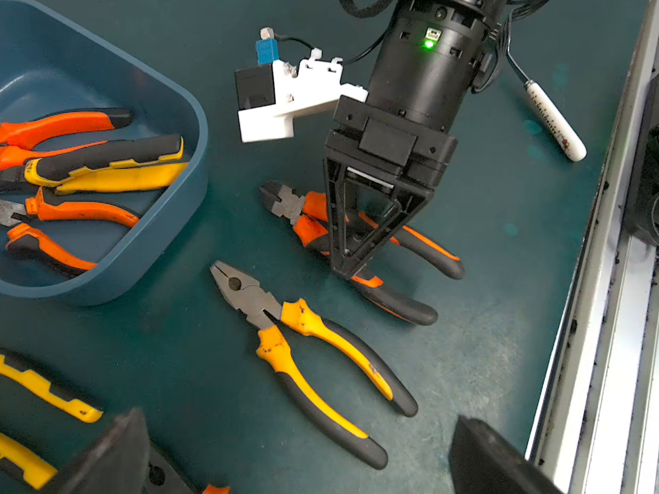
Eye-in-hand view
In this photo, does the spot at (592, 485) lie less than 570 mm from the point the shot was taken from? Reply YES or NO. YES
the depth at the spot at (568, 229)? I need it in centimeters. It's roughly 31.7 cm from the lens.
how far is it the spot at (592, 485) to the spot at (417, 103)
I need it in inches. Close to 9.9 in.
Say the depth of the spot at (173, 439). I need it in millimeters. That's 220 mm.
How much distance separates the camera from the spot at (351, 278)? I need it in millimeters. Looks like 252 mm.
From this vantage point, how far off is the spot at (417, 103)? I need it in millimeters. The spot at (417, 103) sits about 192 mm away.
